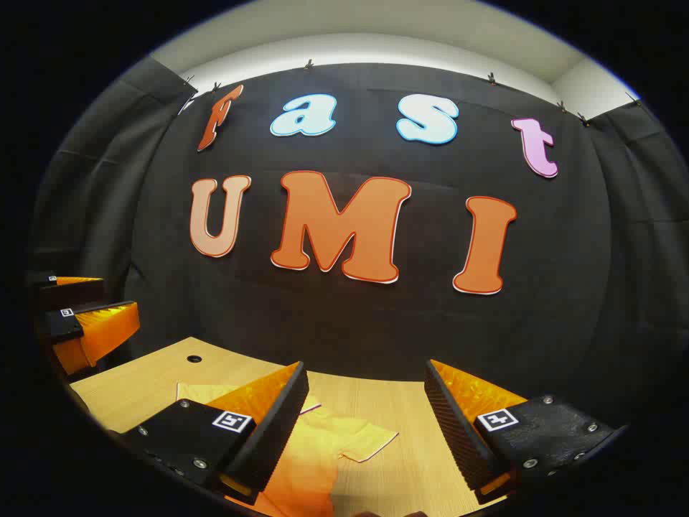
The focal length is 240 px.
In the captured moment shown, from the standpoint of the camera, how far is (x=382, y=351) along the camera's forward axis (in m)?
0.602

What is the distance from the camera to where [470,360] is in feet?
1.870

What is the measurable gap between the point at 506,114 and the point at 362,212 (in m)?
0.676

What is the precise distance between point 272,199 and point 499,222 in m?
0.639

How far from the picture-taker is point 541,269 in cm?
51.6

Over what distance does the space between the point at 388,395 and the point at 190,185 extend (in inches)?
38.72

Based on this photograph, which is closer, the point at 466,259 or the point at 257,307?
the point at 466,259

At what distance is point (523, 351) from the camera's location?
1.773 feet

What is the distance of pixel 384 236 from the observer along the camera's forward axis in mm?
574

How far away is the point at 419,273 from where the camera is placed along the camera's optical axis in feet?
1.872

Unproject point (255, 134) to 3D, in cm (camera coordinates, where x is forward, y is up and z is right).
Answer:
(61.1, 45.4, -29.5)

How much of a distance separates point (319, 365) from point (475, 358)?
486 mm

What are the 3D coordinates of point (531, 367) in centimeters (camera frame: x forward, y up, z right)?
(53.5, -44.2, 66.2)

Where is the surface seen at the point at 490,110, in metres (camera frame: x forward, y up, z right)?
(0.509, 0.579, 0.477)

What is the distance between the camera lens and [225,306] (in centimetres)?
65.9

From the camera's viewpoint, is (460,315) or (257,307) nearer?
(460,315)

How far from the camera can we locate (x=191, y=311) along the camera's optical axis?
0.682m

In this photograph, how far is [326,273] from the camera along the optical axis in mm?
602

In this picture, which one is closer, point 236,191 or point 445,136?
point 445,136

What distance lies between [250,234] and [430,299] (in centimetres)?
53.9

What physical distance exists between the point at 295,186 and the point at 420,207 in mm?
340
